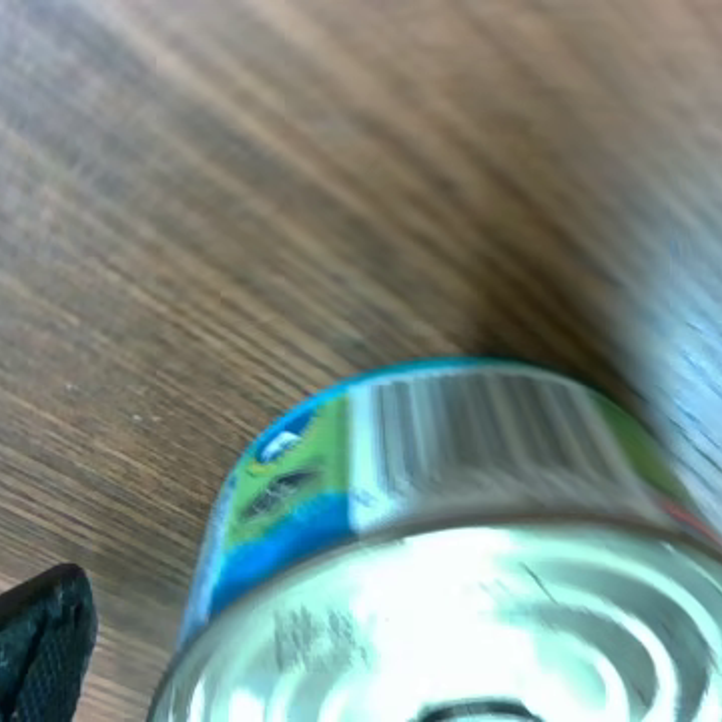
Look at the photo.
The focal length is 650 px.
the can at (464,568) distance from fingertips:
3.3 cm
